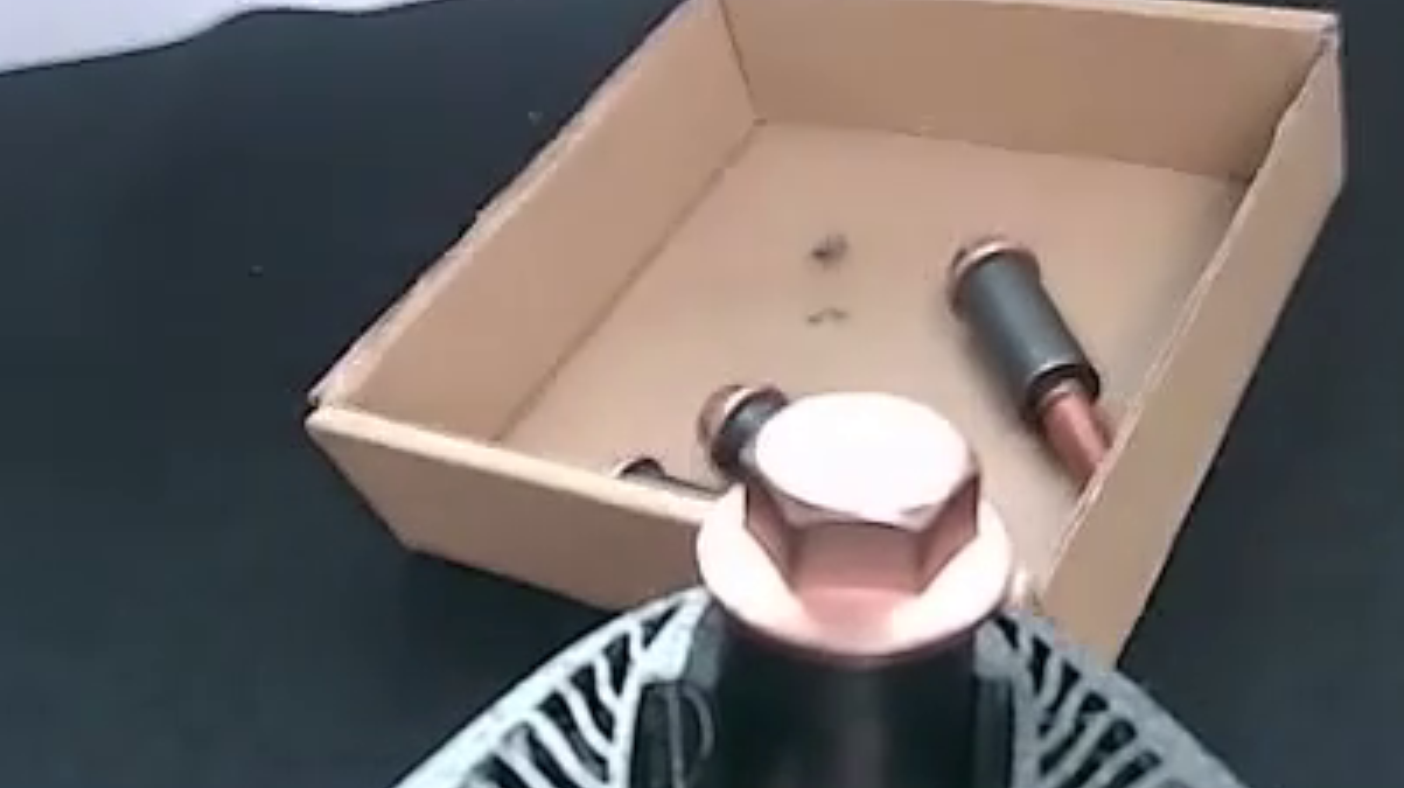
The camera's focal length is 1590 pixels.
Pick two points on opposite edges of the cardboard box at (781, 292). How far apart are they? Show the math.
Real size ~ 16.6 cm
Endpoints: (439, 262), (1266, 336)
Apparent size = sqrt((1266 - 439)**2 + (336 - 262)**2) = 830 px
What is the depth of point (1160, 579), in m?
0.282
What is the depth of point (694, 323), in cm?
35.7
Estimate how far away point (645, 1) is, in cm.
48.8
